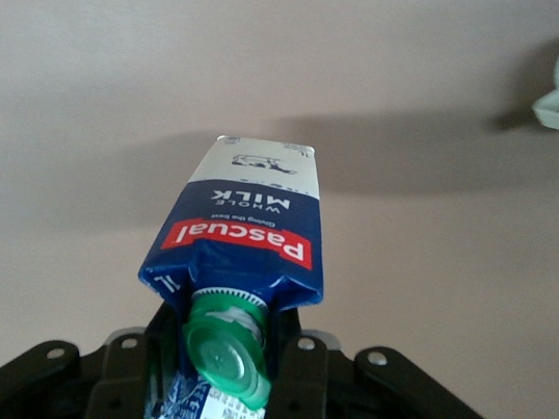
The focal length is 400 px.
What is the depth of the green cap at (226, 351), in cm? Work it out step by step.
Actual span ≈ 3.2 cm
Opposite edges: (221, 293), (230, 394)
Span in pixels = √((230 - 221)² + (394 - 293)²) = 101 px
Depth = focal length · actual span / span in pixels = 400 · 3.2 / 101 = 12.7 cm
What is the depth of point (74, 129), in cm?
41.8
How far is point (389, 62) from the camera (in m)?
0.361
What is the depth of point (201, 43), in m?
0.373
